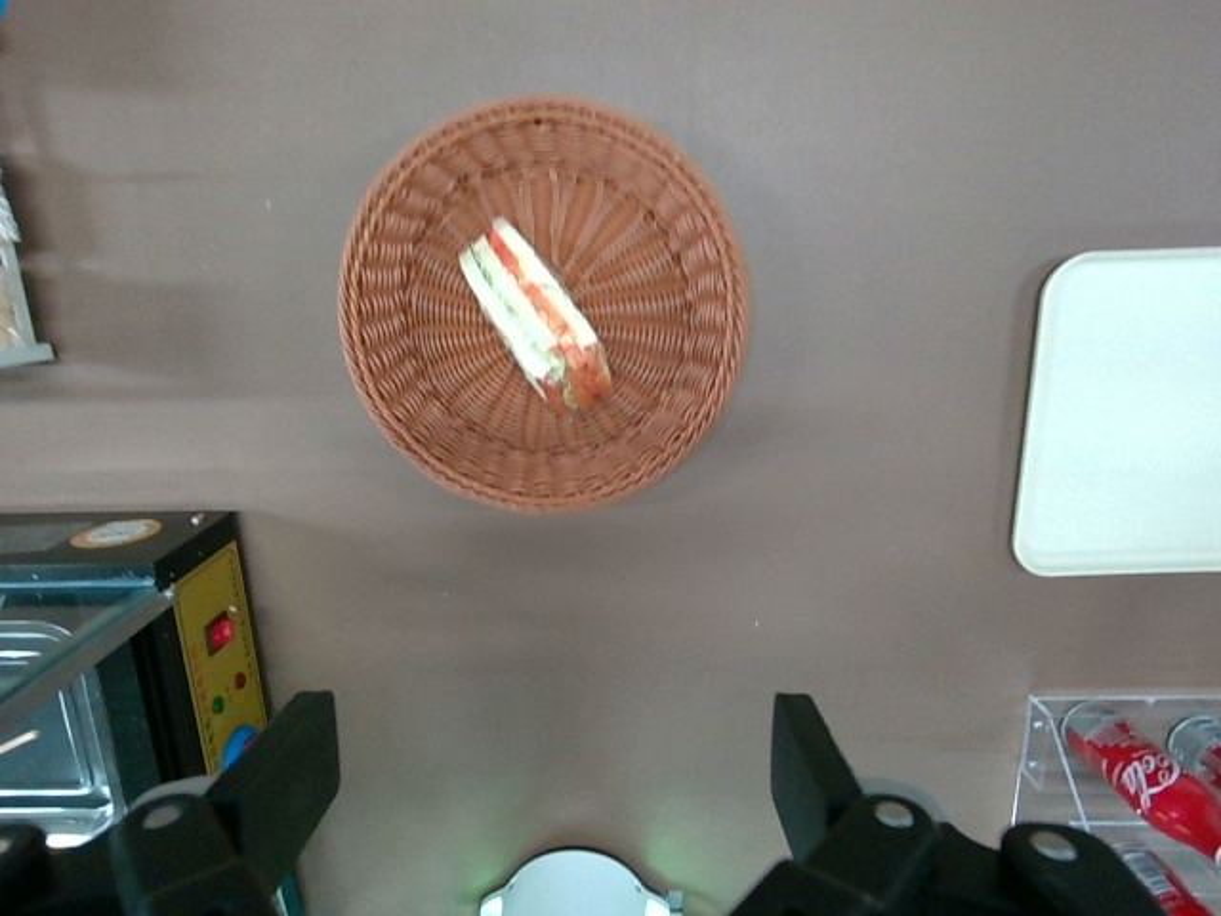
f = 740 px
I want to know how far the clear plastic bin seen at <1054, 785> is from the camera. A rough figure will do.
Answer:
~27 in.
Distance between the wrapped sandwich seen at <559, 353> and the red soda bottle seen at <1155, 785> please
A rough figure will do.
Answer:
~23 in.
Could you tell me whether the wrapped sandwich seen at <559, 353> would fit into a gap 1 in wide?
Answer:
No.
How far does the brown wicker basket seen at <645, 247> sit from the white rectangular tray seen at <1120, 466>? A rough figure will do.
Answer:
~17 in.
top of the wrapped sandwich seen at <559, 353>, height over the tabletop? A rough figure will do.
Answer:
~5 in.
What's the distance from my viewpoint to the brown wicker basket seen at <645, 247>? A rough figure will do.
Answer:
~22 in.
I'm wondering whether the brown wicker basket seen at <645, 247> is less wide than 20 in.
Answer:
Yes.
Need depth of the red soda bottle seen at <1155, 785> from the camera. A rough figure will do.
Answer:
~23 in.
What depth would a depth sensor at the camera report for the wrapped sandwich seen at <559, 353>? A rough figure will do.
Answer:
~18 in.
